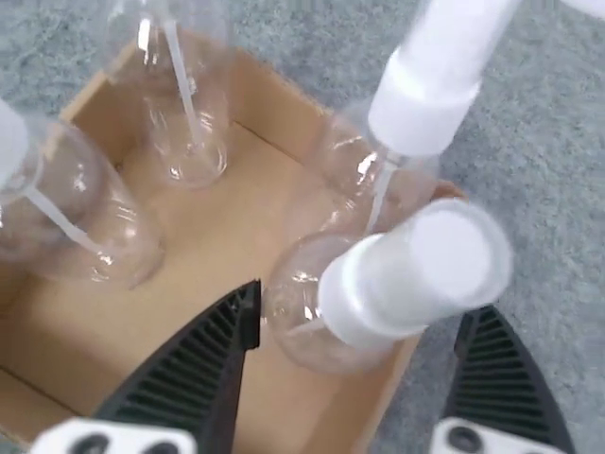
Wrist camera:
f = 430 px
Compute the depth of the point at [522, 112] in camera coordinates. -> 33.1 centimeters.
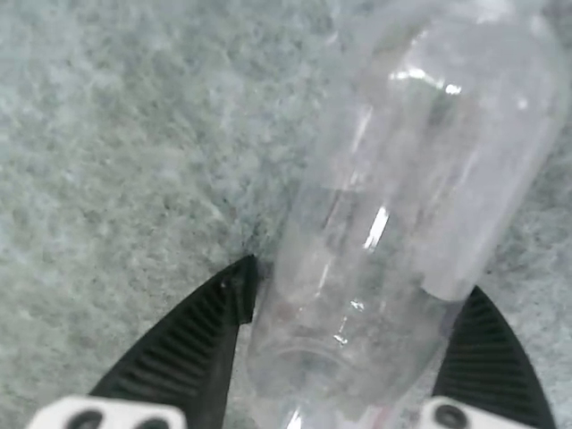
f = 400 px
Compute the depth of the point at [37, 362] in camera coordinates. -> 15.2 centimeters.
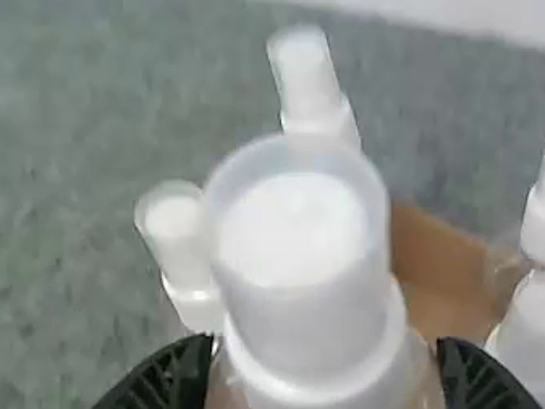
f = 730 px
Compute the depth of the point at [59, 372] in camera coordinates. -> 38.9 centimeters.
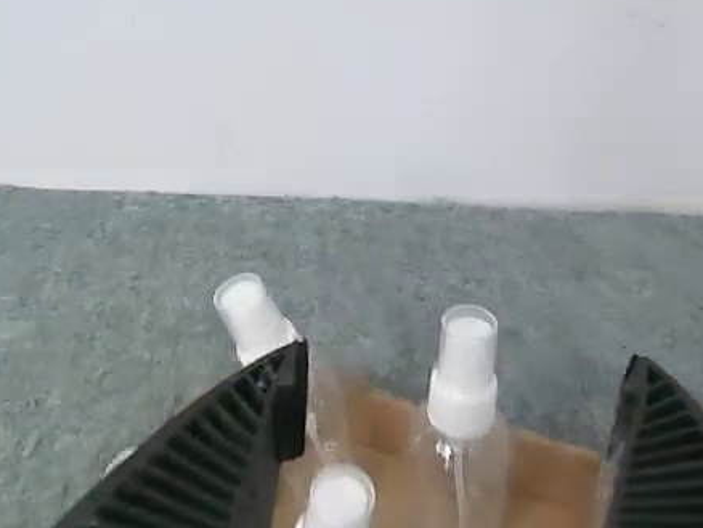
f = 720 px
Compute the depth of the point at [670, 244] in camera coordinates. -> 51.0 centimeters.
